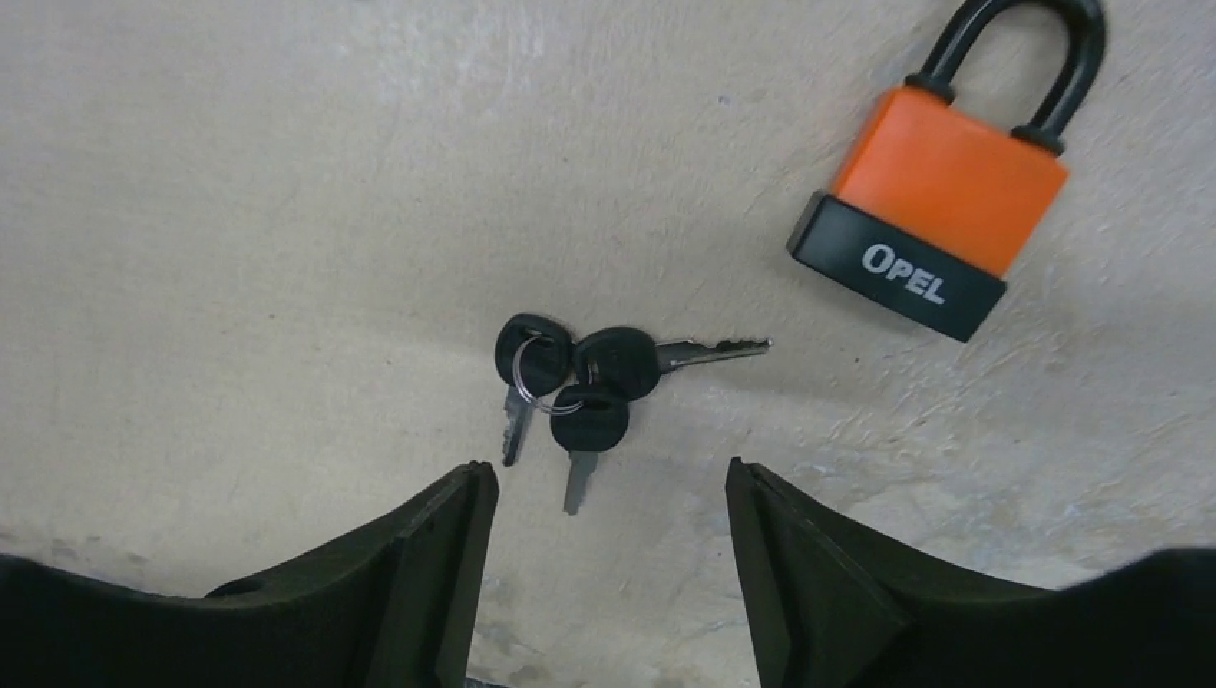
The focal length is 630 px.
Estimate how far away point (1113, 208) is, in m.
0.144
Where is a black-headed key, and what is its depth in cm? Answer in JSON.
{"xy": [623, 359], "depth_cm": 17.3}
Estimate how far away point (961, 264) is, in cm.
13.2
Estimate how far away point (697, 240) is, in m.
0.163
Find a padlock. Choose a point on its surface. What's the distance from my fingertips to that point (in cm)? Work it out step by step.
Where the fingertips would meet: pixel (611, 463), depth ≈ 14.8 cm
Padlock: pixel (914, 232), depth ≈ 13.3 cm
Forward = object depth − fingertip depth = 13.3 − 14.8 = -1.5 cm
Right of the fingertips ≈ 6.5 cm
Down from the fingertips ≈ -5.2 cm
Total distance = √(forward² + right² + down²) = √((-1.5)² + 6.5² + (-5.2)²) = 8.5 cm
